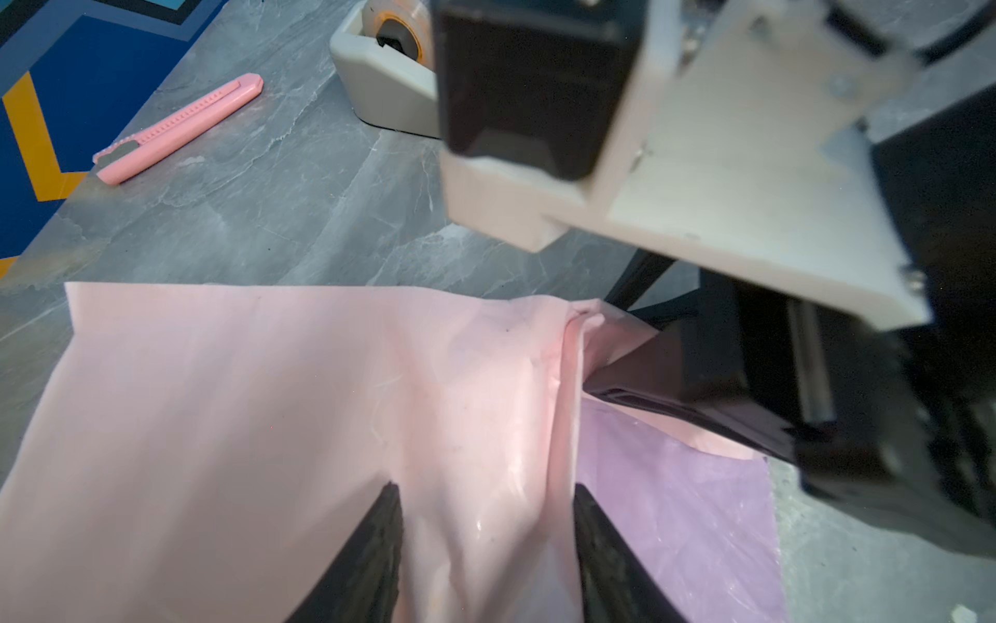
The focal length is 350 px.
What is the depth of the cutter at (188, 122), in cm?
26.4
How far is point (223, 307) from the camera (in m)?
0.13
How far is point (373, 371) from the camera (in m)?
0.11
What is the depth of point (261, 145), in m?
0.27
